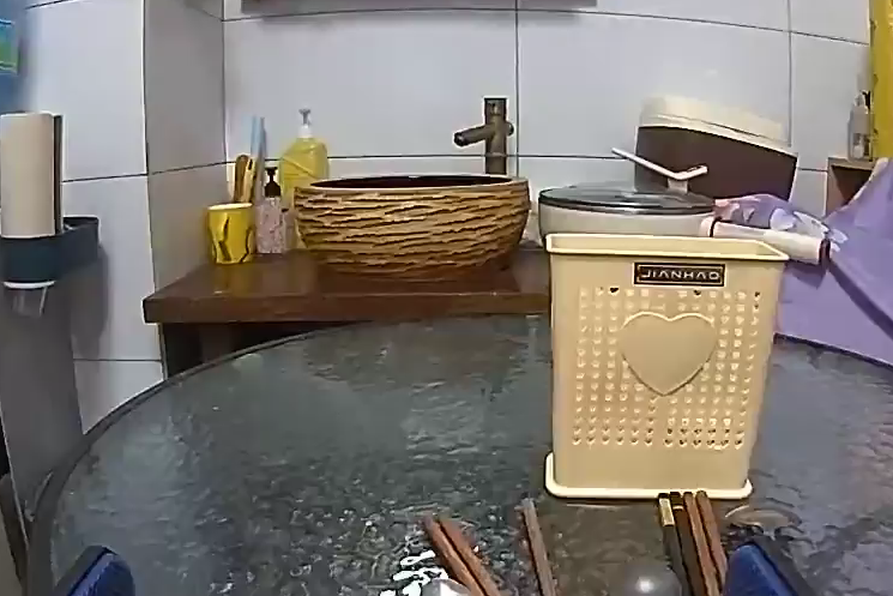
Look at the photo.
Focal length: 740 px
Do you think the woven basin at (x=412, y=226) is too wide for the gripper fingers if they open to 30 centimetres?
Nope.

Would a person carrying the woven basin at (x=412, y=226) over to the cream perforated utensil holder at (x=656, y=363) have to move it toward the right or the left side of the photo?
Right.

The cream perforated utensil holder at (x=656, y=363) won't move. To reach it, does the woven basin at (x=412, y=226) go up or down in the image?
Down.

If the gripper picked up the cream perforated utensil holder at (x=656, y=363), would it bring it closer to the camera or farther from the camera to place it at the woven basin at (x=412, y=226)?
Farther.

